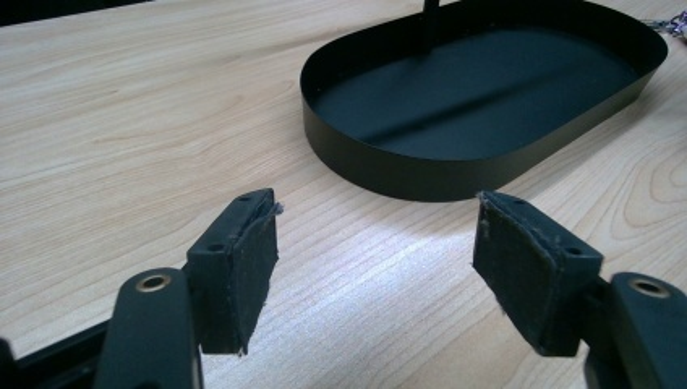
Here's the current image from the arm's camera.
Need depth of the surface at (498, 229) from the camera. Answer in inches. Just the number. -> 3.4
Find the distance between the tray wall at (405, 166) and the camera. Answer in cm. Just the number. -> 17.3
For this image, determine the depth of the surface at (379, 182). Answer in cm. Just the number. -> 18.5
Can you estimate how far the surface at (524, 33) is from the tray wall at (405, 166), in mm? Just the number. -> 257
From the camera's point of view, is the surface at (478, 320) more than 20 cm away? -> no
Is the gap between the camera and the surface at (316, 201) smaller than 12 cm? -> no
